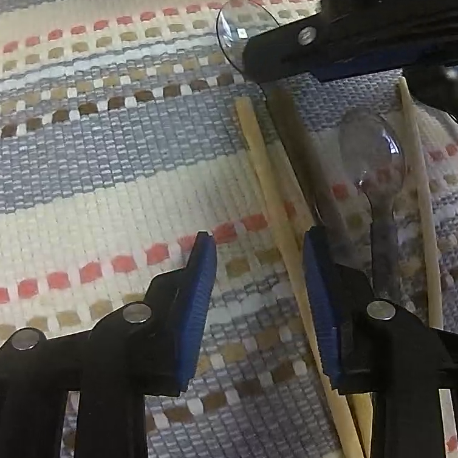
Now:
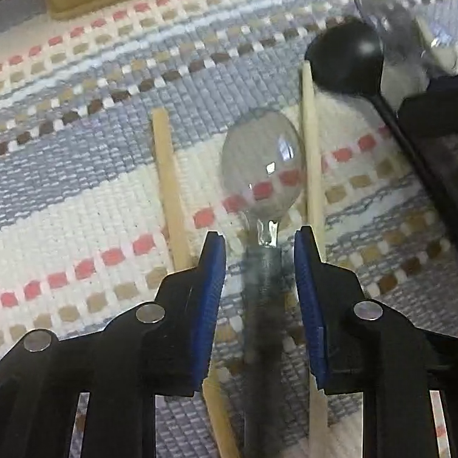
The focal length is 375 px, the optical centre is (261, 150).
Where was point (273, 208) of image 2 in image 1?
[392, 191]
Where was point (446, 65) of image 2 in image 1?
out of view
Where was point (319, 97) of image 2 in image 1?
[415, 107]
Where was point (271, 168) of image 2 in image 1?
[388, 158]
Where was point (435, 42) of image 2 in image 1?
out of view
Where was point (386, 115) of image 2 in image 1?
out of view
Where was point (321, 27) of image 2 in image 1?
hidden
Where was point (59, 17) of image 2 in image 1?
out of view
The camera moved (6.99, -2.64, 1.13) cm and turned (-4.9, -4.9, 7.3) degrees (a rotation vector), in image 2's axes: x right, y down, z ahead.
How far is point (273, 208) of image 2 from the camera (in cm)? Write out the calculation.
In image 1: (392, 191)
Lens distortion: too large to triangulate
Depth by eye ≈ 14.5 cm
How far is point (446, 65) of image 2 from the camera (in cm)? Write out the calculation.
In image 1: out of view, so can't triangulate
Depth by eye ≈ 18.6 cm
